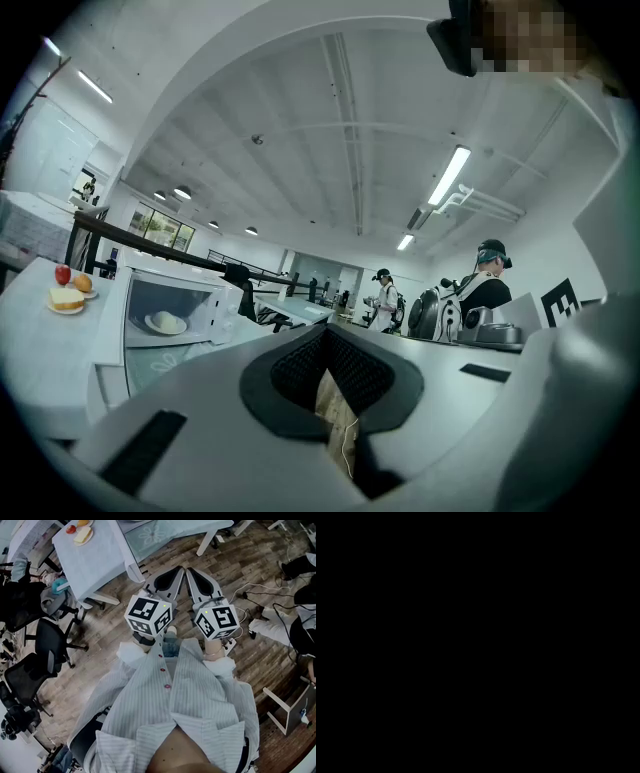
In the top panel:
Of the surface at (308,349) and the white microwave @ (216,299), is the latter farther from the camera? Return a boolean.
true
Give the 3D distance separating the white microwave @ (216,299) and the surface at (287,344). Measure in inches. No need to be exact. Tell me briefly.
Between the white microwave @ (216,299) and the surface at (287,344), the distance is 24 inches.
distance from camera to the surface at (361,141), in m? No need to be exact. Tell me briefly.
The camera is separated from the surface at (361,141) by 2.17 metres.
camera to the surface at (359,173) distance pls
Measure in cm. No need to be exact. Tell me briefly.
From the viewpoint of this photo, the surface at (359,173) is 288 centimetres away.
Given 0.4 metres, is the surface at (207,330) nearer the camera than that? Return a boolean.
false
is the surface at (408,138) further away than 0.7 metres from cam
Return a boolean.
true
